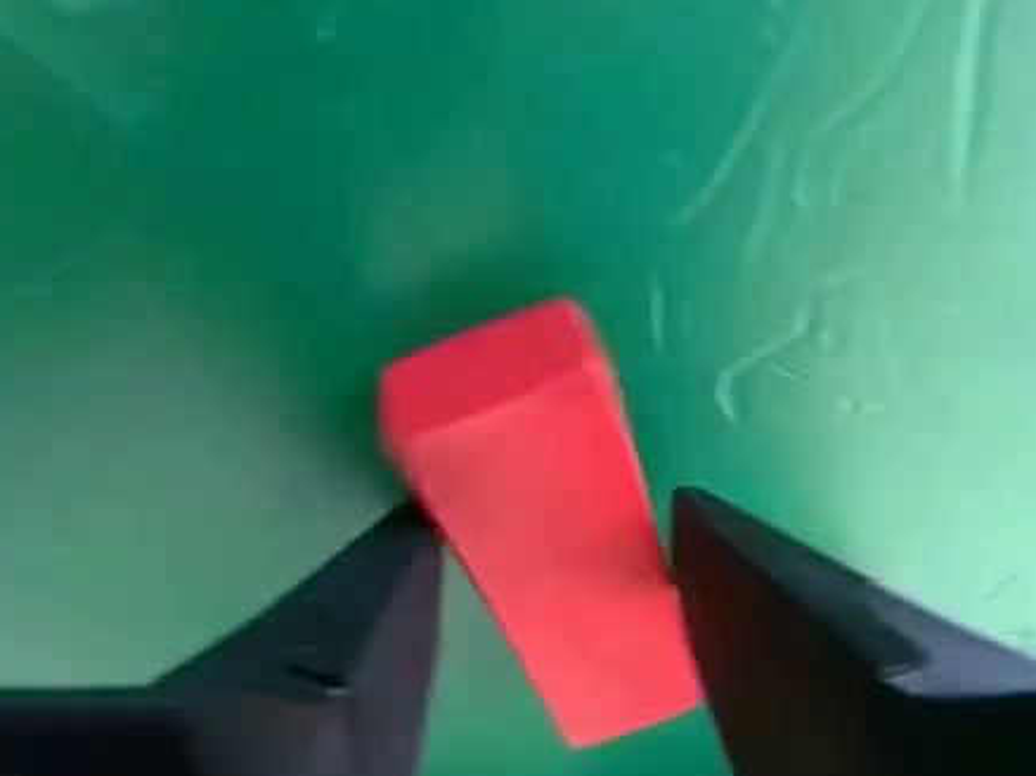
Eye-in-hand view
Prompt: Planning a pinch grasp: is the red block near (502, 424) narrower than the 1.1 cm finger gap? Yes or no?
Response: no

